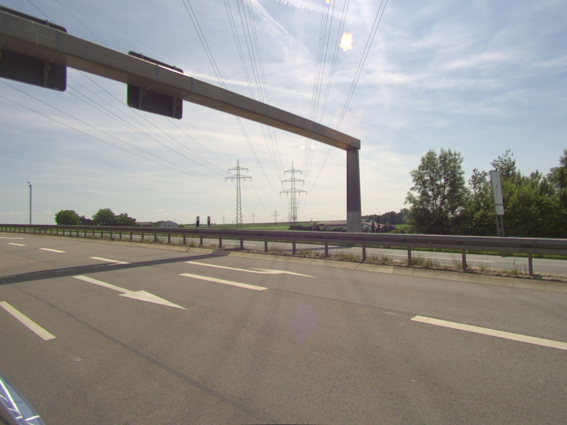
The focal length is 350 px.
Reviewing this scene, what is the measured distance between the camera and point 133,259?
12.4 meters

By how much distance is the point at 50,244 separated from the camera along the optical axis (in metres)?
21.2

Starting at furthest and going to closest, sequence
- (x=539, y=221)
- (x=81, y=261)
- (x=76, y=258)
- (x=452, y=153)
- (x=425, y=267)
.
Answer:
(x=452, y=153)
(x=539, y=221)
(x=76, y=258)
(x=81, y=261)
(x=425, y=267)

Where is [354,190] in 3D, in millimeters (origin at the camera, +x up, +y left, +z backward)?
(1358, -4508, -22441)

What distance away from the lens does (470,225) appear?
3288cm

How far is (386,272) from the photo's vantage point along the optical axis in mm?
8636

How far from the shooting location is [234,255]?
1261 cm

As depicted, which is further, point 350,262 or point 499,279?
point 350,262

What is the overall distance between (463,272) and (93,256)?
1270cm

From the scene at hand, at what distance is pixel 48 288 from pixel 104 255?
7.11 m

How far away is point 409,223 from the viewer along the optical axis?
38784mm

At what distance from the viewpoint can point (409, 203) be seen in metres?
39.4

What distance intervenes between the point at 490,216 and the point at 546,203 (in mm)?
4338

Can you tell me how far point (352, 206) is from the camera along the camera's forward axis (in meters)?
22.4

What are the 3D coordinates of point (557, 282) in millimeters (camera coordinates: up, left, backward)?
(-1272, -5100, -6570)

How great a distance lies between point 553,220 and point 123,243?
33.1m

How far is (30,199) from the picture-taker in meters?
31.5

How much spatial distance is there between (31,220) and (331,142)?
2777 cm

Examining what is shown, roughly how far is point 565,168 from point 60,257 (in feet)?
130

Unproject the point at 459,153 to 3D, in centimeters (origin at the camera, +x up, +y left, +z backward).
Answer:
(598, -1830, -3659)

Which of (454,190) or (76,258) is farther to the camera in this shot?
(454,190)

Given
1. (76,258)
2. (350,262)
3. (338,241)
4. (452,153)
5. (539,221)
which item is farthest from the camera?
(452,153)

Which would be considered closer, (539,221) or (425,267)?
(425,267)
